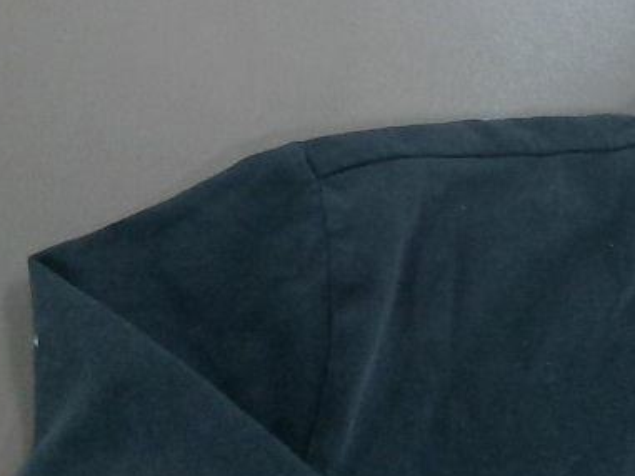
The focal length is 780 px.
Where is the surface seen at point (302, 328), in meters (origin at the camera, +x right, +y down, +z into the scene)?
(-0.004, 0.025, 0.213)

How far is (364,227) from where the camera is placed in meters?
0.222

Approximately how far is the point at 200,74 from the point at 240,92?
13 millimetres

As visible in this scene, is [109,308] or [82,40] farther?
[82,40]

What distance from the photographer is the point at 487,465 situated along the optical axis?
21.4cm

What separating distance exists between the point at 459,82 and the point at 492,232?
0.171 ft

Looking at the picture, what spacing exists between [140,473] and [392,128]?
0.389 ft

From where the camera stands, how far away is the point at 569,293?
228 mm

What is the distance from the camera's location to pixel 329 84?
241 millimetres

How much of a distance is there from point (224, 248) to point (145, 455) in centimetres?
5.8

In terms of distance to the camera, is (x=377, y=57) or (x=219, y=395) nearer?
(x=219, y=395)

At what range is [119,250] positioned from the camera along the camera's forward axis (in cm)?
21.6

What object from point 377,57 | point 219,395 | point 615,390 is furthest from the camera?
point 377,57

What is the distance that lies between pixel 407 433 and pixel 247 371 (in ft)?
0.155

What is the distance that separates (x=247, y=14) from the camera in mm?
243

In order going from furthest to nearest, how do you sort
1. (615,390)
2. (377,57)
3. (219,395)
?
(377,57) > (615,390) > (219,395)

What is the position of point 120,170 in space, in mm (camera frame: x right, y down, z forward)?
(-55, -19, 226)

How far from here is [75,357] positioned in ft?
0.671

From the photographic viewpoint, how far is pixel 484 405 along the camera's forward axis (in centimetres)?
21.8

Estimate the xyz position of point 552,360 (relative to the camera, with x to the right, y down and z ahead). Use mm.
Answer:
(69, 36, 223)

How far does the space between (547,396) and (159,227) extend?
121mm

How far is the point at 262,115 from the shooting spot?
235 mm
